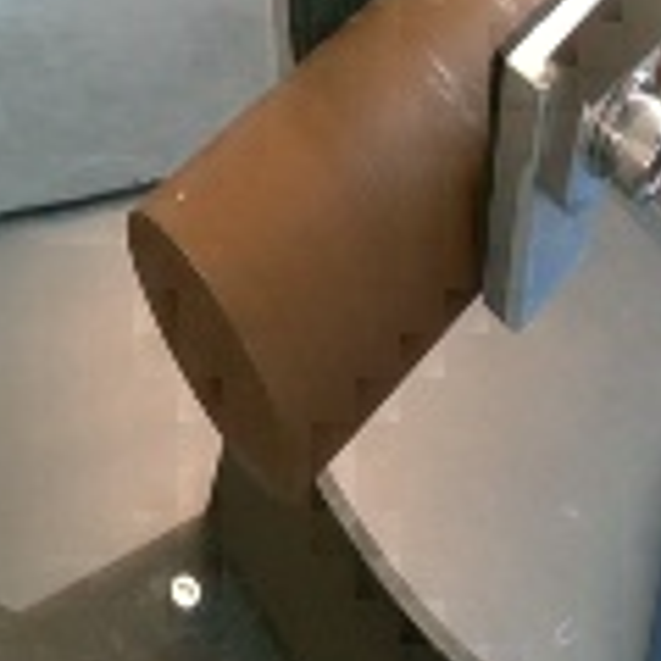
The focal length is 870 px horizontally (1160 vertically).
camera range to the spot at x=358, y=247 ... 0.123 meters.
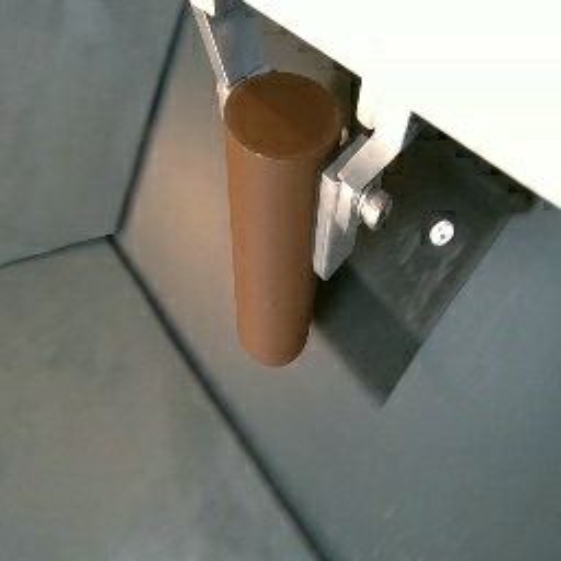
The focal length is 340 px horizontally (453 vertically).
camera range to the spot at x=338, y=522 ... 0.254 meters.
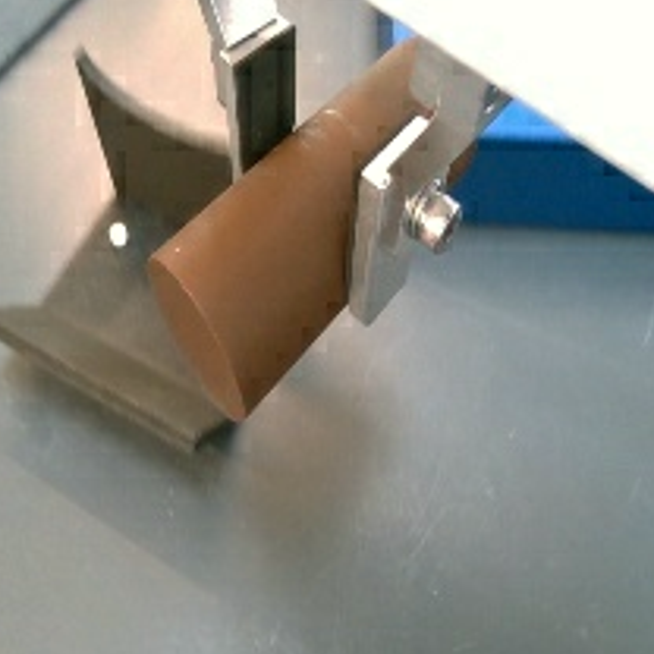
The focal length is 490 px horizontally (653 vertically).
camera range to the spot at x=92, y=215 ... 0.288 meters.
